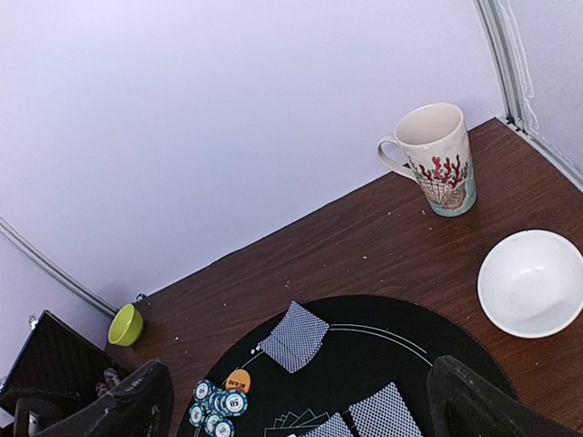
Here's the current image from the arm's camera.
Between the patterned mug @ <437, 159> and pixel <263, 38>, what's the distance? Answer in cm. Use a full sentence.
The distance of the patterned mug @ <437, 159> from pixel <263, 38> is about 30.0 cm.
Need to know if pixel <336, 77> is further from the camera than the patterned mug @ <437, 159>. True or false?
true
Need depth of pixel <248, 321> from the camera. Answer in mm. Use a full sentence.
The estimated depth of pixel <248, 321> from the camera is 494 mm.
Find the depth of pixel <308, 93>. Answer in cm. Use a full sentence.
Looking through the camera, pixel <308, 93> is about 46.3 cm away.
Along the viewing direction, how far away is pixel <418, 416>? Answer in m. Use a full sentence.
In camera coordinates, pixel <418, 416> has a depth of 0.256 m.
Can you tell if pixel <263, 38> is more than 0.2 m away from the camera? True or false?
true
